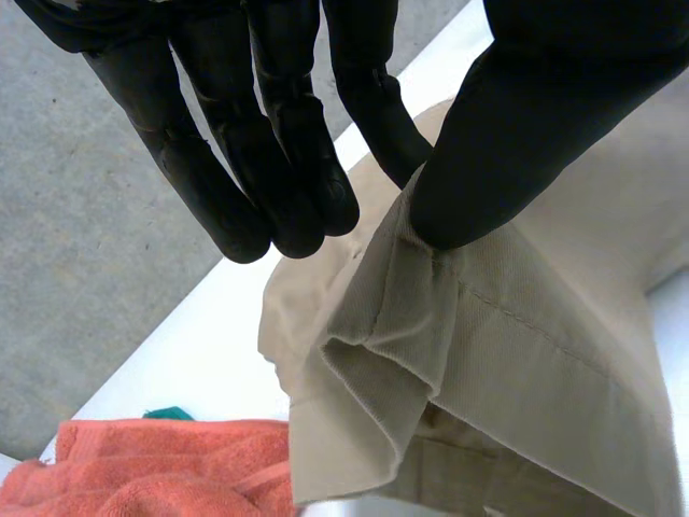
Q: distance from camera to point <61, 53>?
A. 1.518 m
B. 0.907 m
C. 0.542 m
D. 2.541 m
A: C
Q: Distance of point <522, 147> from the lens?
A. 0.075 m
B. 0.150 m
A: A
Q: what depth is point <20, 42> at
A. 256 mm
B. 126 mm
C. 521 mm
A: C
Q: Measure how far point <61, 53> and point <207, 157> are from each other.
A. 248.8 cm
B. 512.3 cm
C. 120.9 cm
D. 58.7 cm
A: D
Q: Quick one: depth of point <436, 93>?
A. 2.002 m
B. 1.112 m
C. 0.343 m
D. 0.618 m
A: D
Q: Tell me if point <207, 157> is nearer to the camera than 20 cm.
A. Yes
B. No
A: A
